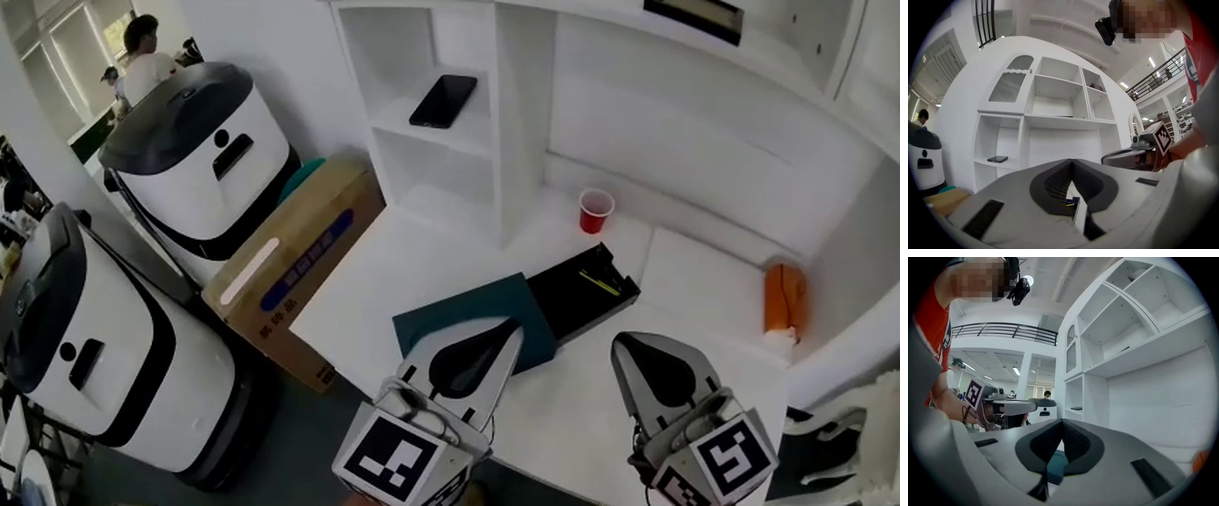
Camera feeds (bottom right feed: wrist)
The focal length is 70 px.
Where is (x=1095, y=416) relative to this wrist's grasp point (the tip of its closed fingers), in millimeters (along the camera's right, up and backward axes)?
(205, -167, -304)

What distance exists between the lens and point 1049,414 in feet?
3.52

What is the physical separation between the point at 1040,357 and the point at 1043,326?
2.18 metres

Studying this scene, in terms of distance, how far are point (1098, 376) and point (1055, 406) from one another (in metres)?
0.89

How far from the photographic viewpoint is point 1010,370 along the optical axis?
3541 millimetres

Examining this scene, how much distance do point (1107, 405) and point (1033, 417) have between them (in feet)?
3.29

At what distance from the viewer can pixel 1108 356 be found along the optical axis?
0.52m

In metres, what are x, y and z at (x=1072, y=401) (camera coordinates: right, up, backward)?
(0.078, -0.184, -0.652)

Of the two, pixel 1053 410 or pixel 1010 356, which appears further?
pixel 1010 356

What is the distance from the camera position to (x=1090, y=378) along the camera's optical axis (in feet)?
1.47

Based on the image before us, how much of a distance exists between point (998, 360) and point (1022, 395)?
2.23 m

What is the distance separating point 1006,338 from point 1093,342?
8.008ft

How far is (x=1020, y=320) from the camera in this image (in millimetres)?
2311

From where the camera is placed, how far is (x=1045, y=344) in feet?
6.89

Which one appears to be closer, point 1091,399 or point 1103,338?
point 1091,399

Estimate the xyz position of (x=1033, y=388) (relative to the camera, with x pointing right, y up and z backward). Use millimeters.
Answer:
(-2507, -579, -5699)

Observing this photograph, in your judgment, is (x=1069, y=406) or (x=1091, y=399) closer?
(x=1091, y=399)

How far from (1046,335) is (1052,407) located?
2.54 meters

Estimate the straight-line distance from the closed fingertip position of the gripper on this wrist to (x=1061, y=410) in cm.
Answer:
127.0

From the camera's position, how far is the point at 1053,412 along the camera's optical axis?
3.646 feet

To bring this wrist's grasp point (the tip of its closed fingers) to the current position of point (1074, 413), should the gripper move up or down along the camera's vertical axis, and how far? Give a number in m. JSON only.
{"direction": "down", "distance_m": 0.248}

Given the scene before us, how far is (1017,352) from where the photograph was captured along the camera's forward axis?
5.968 feet

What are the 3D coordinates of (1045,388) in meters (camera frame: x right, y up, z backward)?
(-1.525, -0.638, -6.034)

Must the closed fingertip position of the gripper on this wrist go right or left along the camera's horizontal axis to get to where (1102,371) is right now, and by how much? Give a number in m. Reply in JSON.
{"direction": "right", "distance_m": 0.231}

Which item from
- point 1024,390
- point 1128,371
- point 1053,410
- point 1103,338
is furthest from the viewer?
point 1024,390

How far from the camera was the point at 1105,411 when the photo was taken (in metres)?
0.44

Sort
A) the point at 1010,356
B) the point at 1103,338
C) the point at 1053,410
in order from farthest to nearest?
the point at 1010,356, the point at 1053,410, the point at 1103,338
